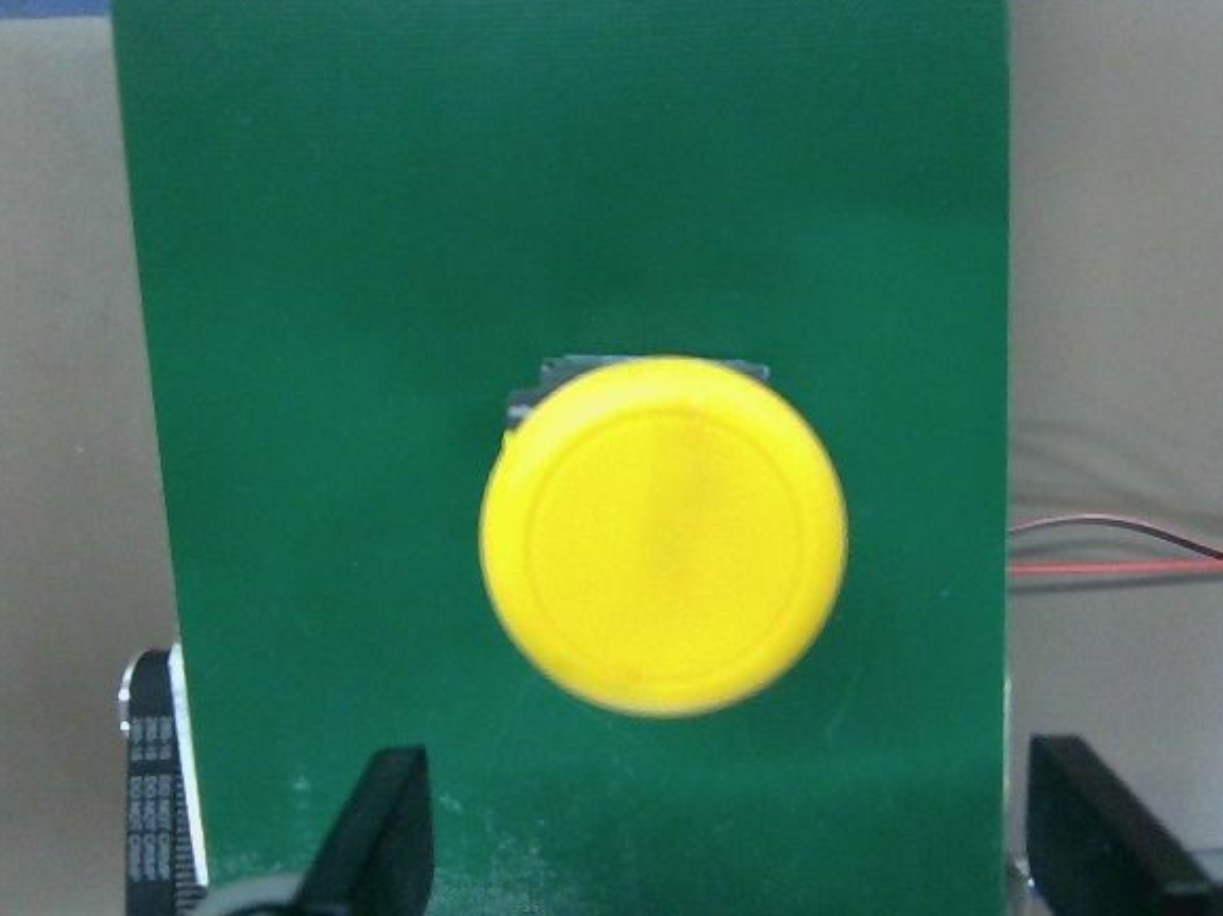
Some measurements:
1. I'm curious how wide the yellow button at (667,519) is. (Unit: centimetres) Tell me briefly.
A grasp on the yellow button at (667,519) requires a jaw opening of about 5.1 centimetres.
